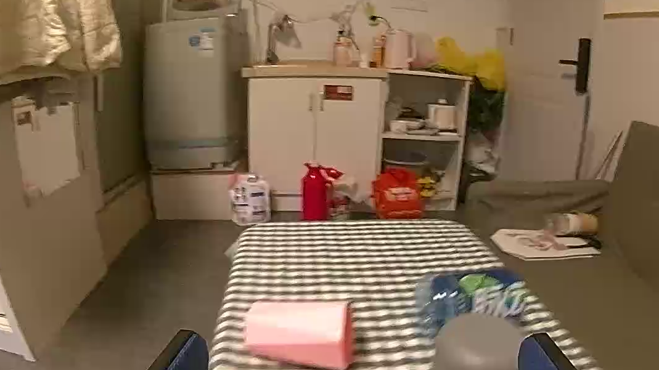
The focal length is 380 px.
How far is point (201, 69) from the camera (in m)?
1.65
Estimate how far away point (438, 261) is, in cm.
56.0
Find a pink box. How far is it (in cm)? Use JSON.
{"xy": [302, 332], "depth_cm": 32.3}
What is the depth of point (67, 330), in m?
0.99
